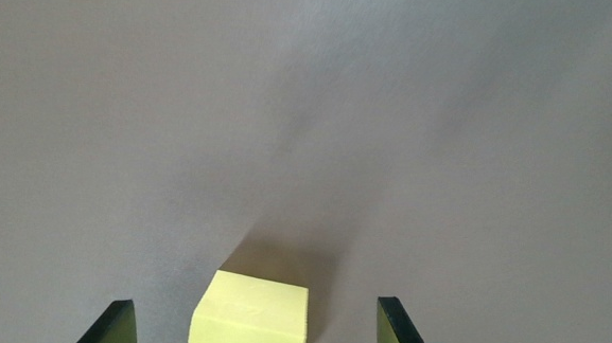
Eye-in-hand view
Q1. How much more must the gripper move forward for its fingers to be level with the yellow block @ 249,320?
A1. 2.4 inches.

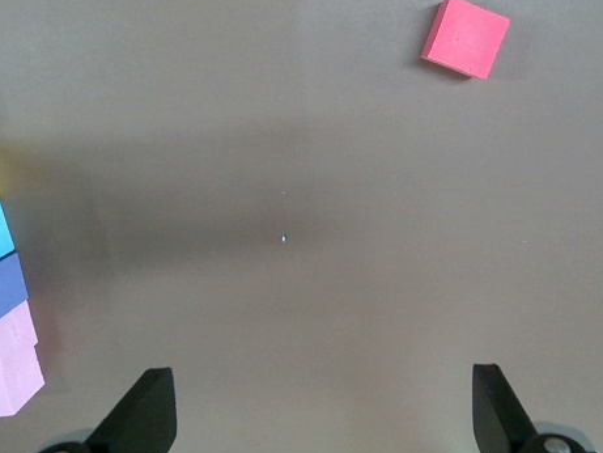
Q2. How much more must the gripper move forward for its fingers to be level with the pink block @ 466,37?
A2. 12.9 inches.

